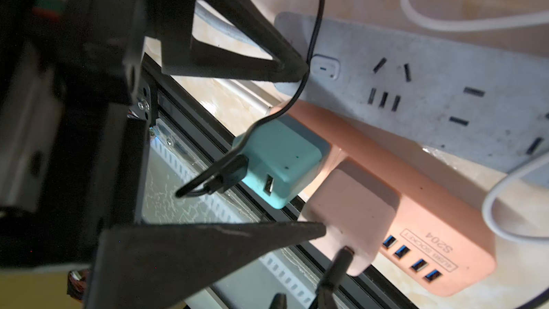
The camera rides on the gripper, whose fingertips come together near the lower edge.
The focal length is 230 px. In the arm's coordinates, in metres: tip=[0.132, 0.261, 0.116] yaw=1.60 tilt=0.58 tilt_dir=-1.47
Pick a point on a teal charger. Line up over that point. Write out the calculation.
Teal charger: at (285, 157)
Spot straight below the gripper: (321, 279)
Gap right in the image ≈ -0.038 m
Gap up in the image ≈ 0.038 m
Image right, in the arm's axes = (cos(yaw), sin(yaw)) = (cos(1.60), sin(1.60)) = (-0.029, 1.000)
Image up, in the arm's axes = (-sin(yaw), cos(yaw)) = (-1.000, -0.029)
Move = gap right · image right + gap up · image up = -0.038 · (-0.029, 1.000) + 0.038 · (-1.000, -0.029) = (-0.037, -0.039) m
Goal = tip + move = (0.132, 0.261) + (-0.037, -0.039) = (0.095, 0.222) m
Length of the move = √((-0.037)² + (-0.039)²) = 0.054 m
Already lined up (within 0.02 m)? 0.054 ≥ 0.02, so no
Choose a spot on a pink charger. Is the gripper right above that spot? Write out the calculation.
Pink charger: at (353, 204)
Spot straight below the gripper: (321, 279)
Gap right in the image ≈ 0.000 m
Gap up in the image ≈ 0.021 m
Image right, in the arm's axes = (cos(yaw), sin(yaw)) = (cos(1.60), sin(1.60)) = (-0.029, 1.000)
Image up, in the arm's axes = (-sin(yaw), cos(yaw)) = (-1.000, -0.029)
Move = gap right · image right + gap up · image up = 0.000 · (-0.029, 1.000) + 0.021 · (-1.000, -0.029) = (-0.021, -0.001) m
Goal = tip + move = (0.132, 0.261) + (-0.021, -0.001) = (0.111, 0.260) m
Length of the move = √((-0.021)² + (-0.001)²) = 0.021 m
Lined up (within 0.02 m)? 0.021 ≥ 0.02, so no
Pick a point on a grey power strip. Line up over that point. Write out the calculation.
Grey power strip: at (478, 93)
Spot straight below the gripper: (321, 279)
Gap right in the image ≈ 0.038 m
Gap up in the image ≈ 0.071 m
Image right, in the arm's axes = (cos(yaw), sin(yaw)) = (cos(1.60), sin(1.60)) = (-0.029, 1.000)
Image up, in the arm's axes = (-sin(yaw), cos(yaw)) = (-1.000, -0.029)
Move = gap right · image right + gap up · image up = 0.038 · (-0.029, 1.000) + 0.071 · (-1.000, -0.029) = (-0.072, 0.036) m
Goal = tip + move = (0.132, 0.261) + (-0.072, 0.036) = (0.060, 0.297) m
Length of the move = √((-0.072)² + 0.036²) = 0.080 m
Already lined up (within 0.02 m)? 0.080 ≥ 0.02, so no
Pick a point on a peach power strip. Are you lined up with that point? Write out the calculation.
Peach power strip: at (453, 240)
Spot straight below the gripper: (321, 279)
Gap right in the image ≈ 0.049 m
Gap up in the image ≈ -0.002 m
Image right, in the arm's axes = (cos(yaw), sin(yaw)) = (cos(1.60), sin(1.60)) = (-0.029, 1.000)
Image up, in the arm's axes = (-sin(yaw), cos(yaw)) = (-1.000, -0.029)
Move = gap right · image right + gap up · image up = 0.049 · (-0.029, 1.000) + (-0.002) · (-1.000, -0.029) = (0.001, 0.049) m
Goal = tip + move = (0.132, 0.261) + (0.001, 0.049) = (0.133, 0.310) m
Length of the move = √(0.001² + 0.049²) = 0.049 m
Lined up (within 0.02 m)? 0.049 ≥ 0.02, so no
